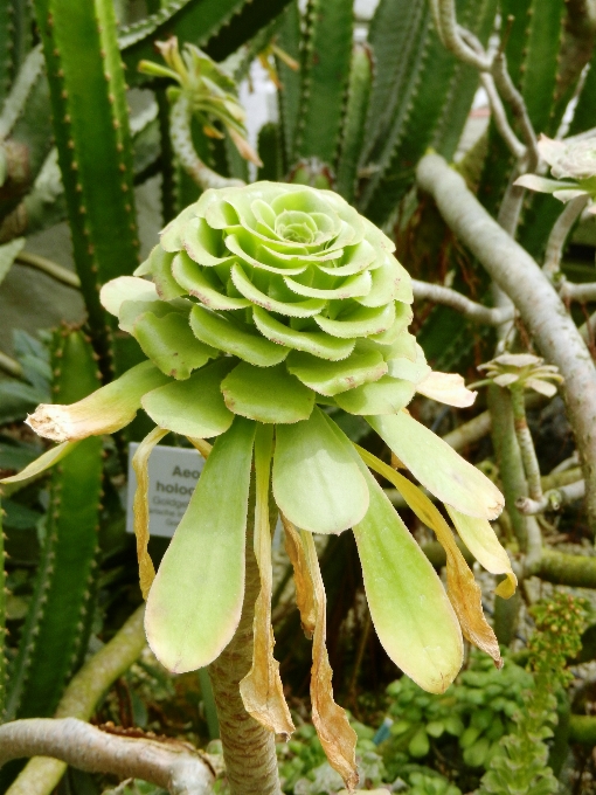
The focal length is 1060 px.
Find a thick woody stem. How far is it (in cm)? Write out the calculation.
Pixel: (85, 699)
Endpoints: (22, 793), (144, 606)
Size in the image = sqrt((144 - 22)**2 + (793 - 606)**2) = 223 px
Real size ~ 20.5 cm
Distance from the camera = focal length * real size / size in the image = 1060 * 20.5 / 223 = 97.4 cm
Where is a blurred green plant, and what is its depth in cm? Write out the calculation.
Pixel: (540, 700)
Endpoints: (512, 794), (568, 595)
Size in the image = sqrt((568 - 512)**2 + (794 - 595)**2) = 207 px
Real size ~ 16.3 cm
Distance from the camera = focal length * real size / size in the image = 1060 * 16.3 / 207 = 83.5 cm
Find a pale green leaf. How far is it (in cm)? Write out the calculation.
Pixel: (206, 562)
Endpoints: (175, 672), (241, 417)
Size in the image = sqrt((241 - 175)**2 + (672 - 417)**2) = 263 px
Real size ~ 13.1 cm
Distance from the camera = focal length * real size / size in the image = 1060 * 13.1 / 263 = 52.8 cm
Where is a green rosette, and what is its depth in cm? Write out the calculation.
Pixel: (278, 304)
Endpoints: (143, 264), (421, 351)
Size in the image = sqrt((421 - 143)**2 + (351 - 264)**2) = 291 px
Real size ~ 15.3 cm
Distance from the camera = focal length * real size / size in the image = 1060 * 15.3 / 291 = 55.7 cm
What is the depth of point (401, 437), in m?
0.57
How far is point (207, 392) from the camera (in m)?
0.56
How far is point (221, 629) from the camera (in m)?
0.51
